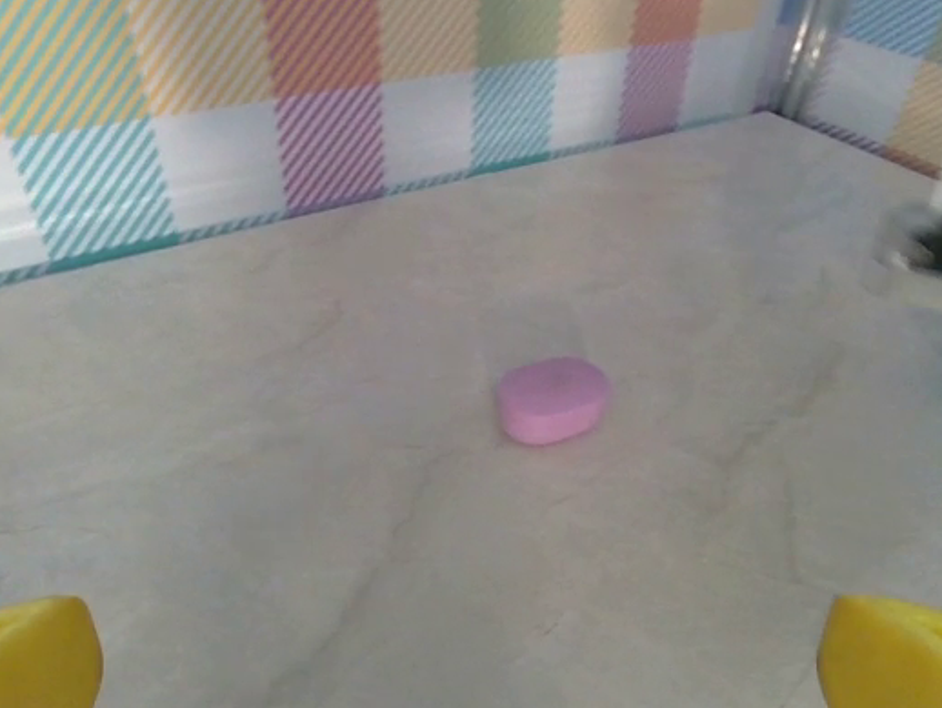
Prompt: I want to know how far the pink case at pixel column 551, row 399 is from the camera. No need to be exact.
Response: 36 centimetres

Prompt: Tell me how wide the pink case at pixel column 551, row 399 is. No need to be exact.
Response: 6 centimetres

